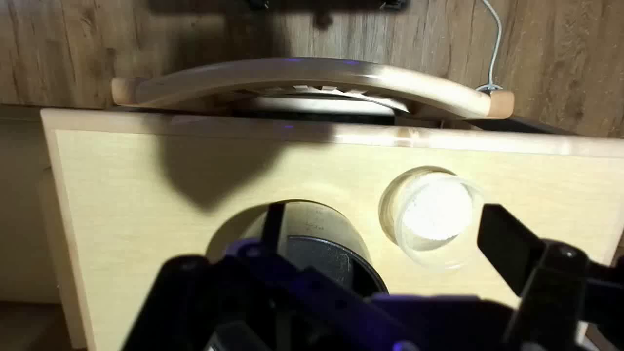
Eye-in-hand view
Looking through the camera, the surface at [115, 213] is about 55.2 centimeters away.
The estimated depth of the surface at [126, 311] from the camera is 60.9 centimeters.
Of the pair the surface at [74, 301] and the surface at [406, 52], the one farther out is the surface at [406, 52].
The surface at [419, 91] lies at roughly 40.0 centimeters from the camera.
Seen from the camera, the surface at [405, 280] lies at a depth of 60.5 centimeters.
